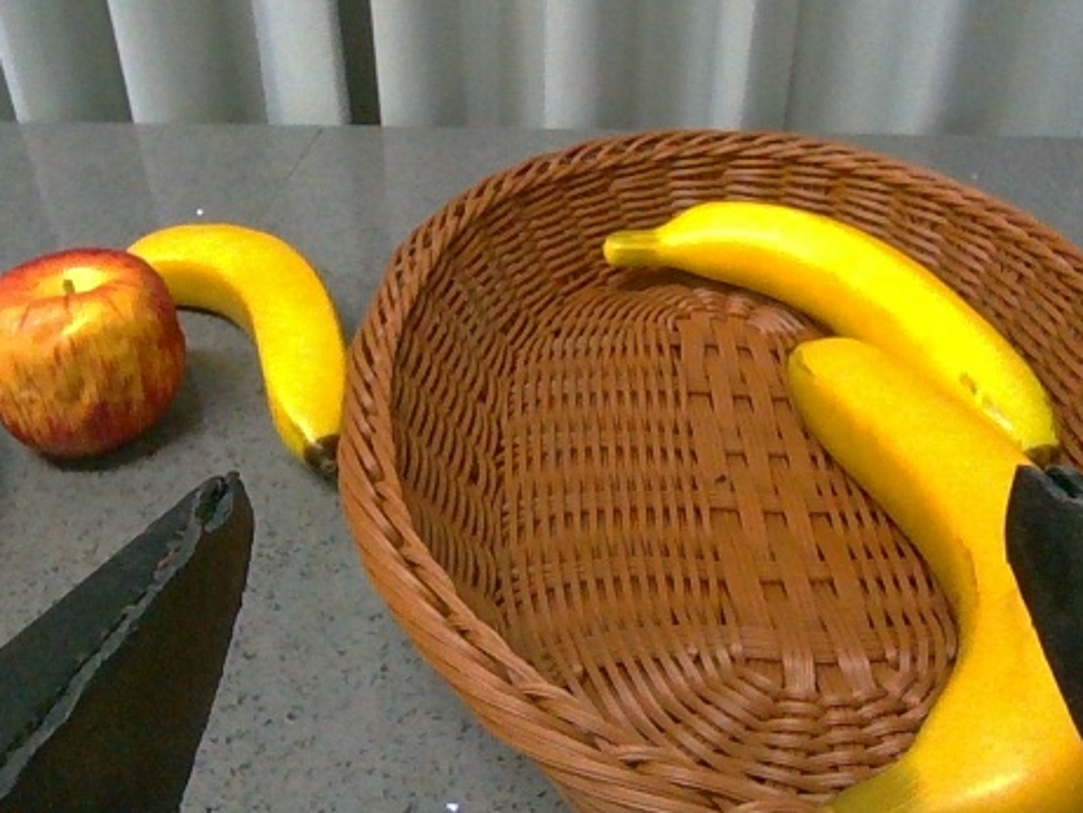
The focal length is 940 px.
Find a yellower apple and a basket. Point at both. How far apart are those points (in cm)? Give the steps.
Yellower apple: pixel (71, 332), depth ≈ 31.7 cm
Basket: pixel (600, 518), depth ≈ 30.1 cm
Gap across the image ≈ 18.8 cm
Depth gap = 31.7 - 30.1 = 1.6 cm
Total distance = sqrt(gap across the image^2 + depth gap^2) = sqrt(18.8^2 + 1.6^2) = 18.9 cm
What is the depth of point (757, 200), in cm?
43.2
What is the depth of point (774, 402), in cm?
35.5
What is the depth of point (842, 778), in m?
0.228
